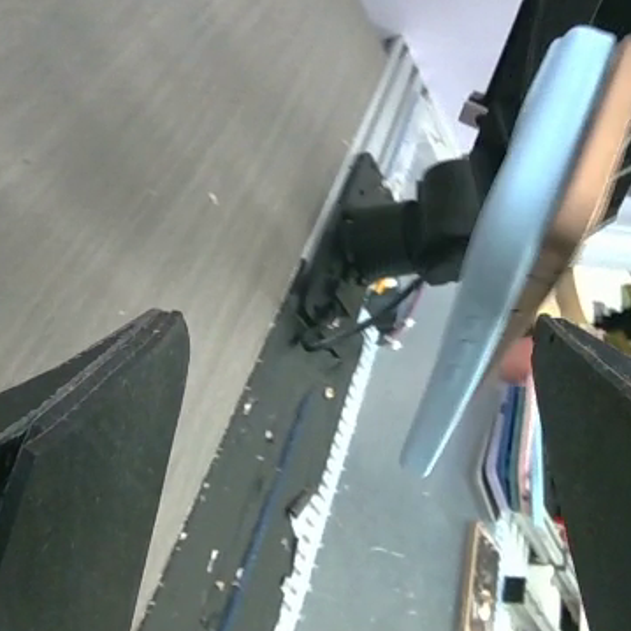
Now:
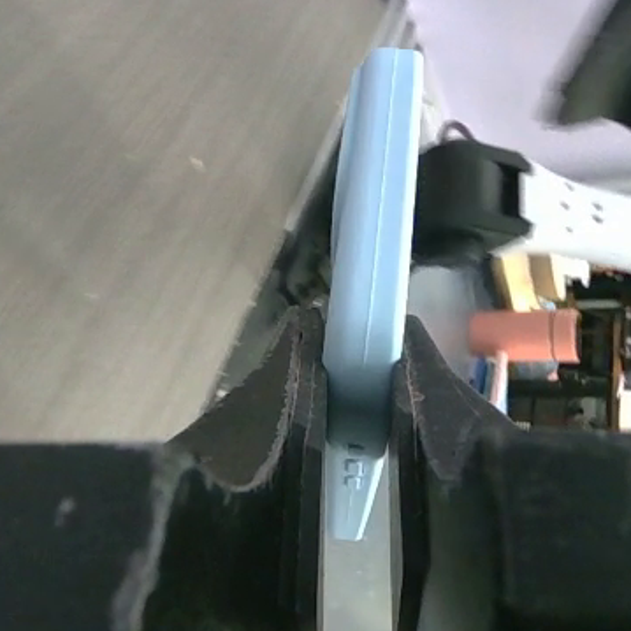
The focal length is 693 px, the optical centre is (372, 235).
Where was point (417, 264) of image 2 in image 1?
[428, 282]
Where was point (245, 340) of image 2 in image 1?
[266, 357]
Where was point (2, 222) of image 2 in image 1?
[41, 247]
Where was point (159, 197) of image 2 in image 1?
[179, 228]
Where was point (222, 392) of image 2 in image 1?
[248, 406]
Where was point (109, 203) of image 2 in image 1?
[135, 232]
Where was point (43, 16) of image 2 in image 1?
[70, 75]
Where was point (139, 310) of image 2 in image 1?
hidden
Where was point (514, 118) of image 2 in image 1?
hidden
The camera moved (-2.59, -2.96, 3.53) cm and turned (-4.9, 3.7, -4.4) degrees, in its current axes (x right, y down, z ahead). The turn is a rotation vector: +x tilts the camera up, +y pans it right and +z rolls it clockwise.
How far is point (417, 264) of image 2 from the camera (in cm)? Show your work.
Same point in image 1: (428, 282)
Lens distortion: small
Corrected for the turn = (428, 282) rotated by (4.9, -3.7, 4.4) degrees = (382, 225)
Shift in y = 225 - 264 = -39 px
Pixels from centre = 225 - 235 = -10 px
Depth = (focal length × move down - pixels from centre × move ahead) / shift = (693 × (-2.96) - (-10) × 3.53) / (-39) = (-2051.28 - (-35.3)) / (-39) = -2015.98 / (-39) = 51.7 cm
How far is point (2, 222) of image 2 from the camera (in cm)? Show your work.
Same point in image 1: (41, 247)
Lens distortion: small
Corrected for the turn = (41, 247) rotated by (4.9, -3.7, 4.4) degrees = (-15, 159)
Shift in y = 159 - 222 = -63 px
Pixels from centre = 159 - 235 = -76 px
Depth = (focal length × move down - pixels from centre × move ahead) / shift = (693 × (-2.96) - (-76) × 3.53) / (-63) = (-2051.28 - (-268.28)) / (-63) = -1783 / (-63) = 28.3 cm
